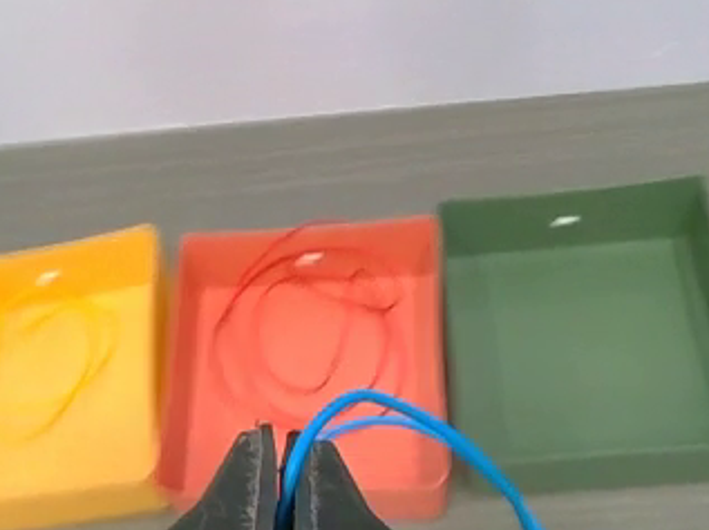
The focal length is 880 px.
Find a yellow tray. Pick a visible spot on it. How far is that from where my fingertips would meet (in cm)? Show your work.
Where the fingertips would meet: at (291, 462), depth: about 14.9 cm
Yellow tray: at (27, 430), depth: about 64.2 cm
Ahead = object depth - fingertip depth = 64.2 - 14.9 = 49.3 cm
Right of the fingertips: about -20.2 cm
Down from the fingertips: about 3.6 cm
Straight-line distance = sqrt(ahead^2 + right^2 + down^2) = sqrt(49.3^2 + (-20.2)^2 + 3.6^2) = 53.4 cm
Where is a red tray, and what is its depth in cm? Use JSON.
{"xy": [316, 311], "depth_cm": 65.4}
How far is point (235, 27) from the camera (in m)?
0.682
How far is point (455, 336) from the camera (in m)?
0.625
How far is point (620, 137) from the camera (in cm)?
69.7
